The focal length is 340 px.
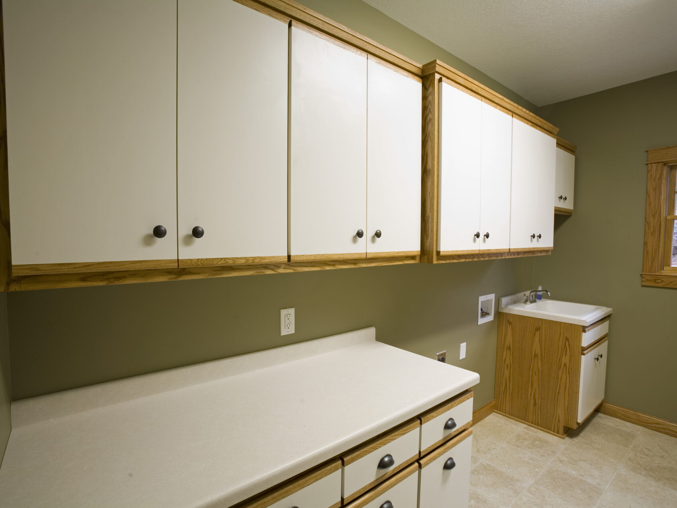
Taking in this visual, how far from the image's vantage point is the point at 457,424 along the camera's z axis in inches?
54.8

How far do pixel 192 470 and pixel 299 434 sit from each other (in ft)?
0.94

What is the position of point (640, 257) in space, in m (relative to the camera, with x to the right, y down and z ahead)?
(2.41, 0.03, 2.81)

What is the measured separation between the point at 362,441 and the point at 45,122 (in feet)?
3.75

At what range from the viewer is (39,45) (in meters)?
0.72

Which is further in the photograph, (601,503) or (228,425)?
(601,503)

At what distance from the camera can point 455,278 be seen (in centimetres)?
248

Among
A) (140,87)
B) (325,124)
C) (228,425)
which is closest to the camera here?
(140,87)

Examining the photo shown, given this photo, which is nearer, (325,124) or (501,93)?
(325,124)

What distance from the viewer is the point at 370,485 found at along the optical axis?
1.07 meters

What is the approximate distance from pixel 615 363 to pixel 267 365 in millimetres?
3026

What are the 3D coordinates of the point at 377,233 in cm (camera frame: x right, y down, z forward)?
(16, -8, 140)

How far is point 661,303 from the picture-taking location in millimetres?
2713

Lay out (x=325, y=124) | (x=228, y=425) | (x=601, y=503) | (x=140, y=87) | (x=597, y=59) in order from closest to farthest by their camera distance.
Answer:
1. (x=140, y=87)
2. (x=228, y=425)
3. (x=325, y=124)
4. (x=601, y=503)
5. (x=597, y=59)

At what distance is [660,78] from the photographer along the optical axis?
268cm

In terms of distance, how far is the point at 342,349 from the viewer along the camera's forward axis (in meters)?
1.72

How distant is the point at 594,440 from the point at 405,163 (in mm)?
2598

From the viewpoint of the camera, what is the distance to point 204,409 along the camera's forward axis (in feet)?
3.59

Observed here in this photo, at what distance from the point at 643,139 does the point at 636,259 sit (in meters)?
0.95

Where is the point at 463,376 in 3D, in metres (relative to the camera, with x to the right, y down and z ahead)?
(0.51, 0.50, 1.42)

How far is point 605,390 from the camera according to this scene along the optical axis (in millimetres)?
2969

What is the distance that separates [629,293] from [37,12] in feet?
12.5

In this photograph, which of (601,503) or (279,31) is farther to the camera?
(601,503)
